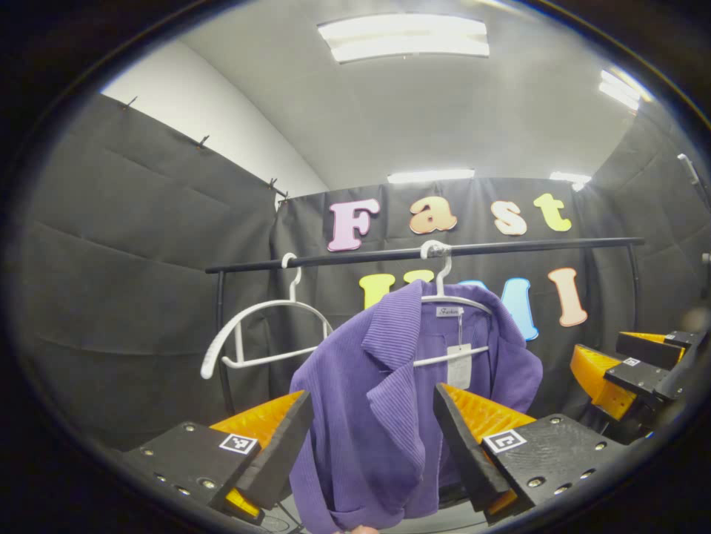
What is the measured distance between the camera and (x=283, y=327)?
3.582 feet

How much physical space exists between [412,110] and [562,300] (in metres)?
2.308

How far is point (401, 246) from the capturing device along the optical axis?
3.779 feet

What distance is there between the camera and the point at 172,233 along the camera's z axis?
2.556 ft

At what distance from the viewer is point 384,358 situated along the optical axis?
234mm

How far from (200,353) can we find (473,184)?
1662mm

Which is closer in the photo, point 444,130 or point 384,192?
point 384,192

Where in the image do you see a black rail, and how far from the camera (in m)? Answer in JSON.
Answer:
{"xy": [386, 256], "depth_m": 0.389}

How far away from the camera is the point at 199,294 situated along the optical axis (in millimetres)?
859

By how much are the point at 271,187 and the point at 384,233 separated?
890 millimetres

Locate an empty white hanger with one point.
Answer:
(262, 327)

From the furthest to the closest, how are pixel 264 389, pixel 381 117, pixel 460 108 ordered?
pixel 381 117
pixel 460 108
pixel 264 389

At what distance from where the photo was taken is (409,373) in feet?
0.723

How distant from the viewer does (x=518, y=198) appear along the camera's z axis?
99.5 cm

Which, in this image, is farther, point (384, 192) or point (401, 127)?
point (401, 127)

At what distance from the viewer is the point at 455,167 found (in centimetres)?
264.2

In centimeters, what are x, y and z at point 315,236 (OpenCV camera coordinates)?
(-22.7, -19.6, 130.6)

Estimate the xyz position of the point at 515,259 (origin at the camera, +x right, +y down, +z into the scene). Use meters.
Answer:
(0.698, -0.041, 0.865)

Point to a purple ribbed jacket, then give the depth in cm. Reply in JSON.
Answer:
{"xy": [381, 401], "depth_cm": 20.2}

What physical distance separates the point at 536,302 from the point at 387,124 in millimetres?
2405
